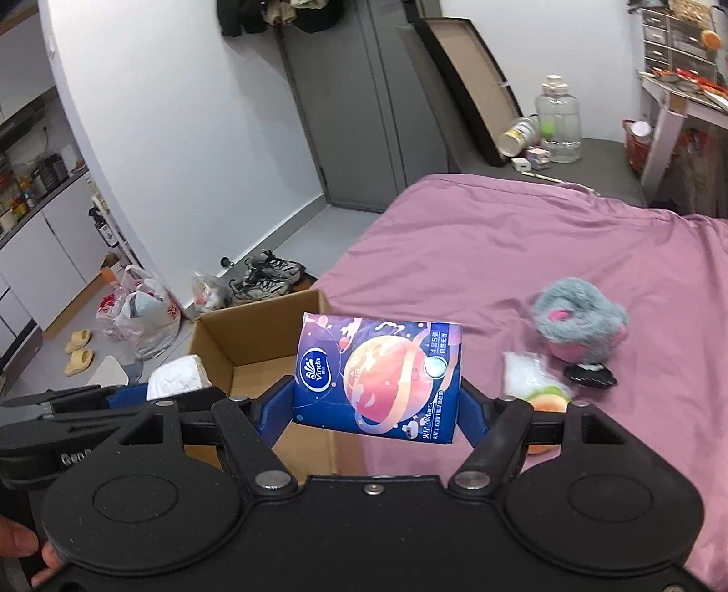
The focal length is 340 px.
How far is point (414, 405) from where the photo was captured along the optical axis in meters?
0.120

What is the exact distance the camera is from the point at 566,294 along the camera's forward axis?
297 millimetres

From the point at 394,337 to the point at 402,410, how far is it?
0.028 m

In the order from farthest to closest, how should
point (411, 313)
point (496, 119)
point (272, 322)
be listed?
point (496, 119)
point (411, 313)
point (272, 322)

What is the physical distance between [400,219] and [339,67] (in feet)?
3.299

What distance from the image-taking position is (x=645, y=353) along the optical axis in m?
0.280

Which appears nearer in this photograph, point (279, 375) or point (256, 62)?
point (279, 375)

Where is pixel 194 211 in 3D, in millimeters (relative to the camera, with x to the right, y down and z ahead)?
(-698, -351, 1170)

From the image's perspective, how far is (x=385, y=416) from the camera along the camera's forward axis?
121 millimetres

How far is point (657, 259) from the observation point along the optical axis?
0.359 m

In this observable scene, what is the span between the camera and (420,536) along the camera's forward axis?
4.3 centimetres

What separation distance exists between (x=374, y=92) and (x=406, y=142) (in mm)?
243

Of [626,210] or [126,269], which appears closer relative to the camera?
[626,210]

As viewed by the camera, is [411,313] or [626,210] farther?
[626,210]

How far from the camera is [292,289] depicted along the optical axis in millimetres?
1236

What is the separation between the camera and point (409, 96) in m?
1.095

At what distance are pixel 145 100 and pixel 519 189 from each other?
1.215 meters

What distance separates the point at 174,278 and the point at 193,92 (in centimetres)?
73.7

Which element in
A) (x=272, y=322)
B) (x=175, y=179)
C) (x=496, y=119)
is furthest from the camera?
(x=175, y=179)

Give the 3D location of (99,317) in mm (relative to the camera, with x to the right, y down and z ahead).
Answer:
(-1270, 78, 1203)

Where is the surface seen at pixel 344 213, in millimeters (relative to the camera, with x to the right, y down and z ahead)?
(-145, -435, 1656)

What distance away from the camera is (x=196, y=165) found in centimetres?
111.1

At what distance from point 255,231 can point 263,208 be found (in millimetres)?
110
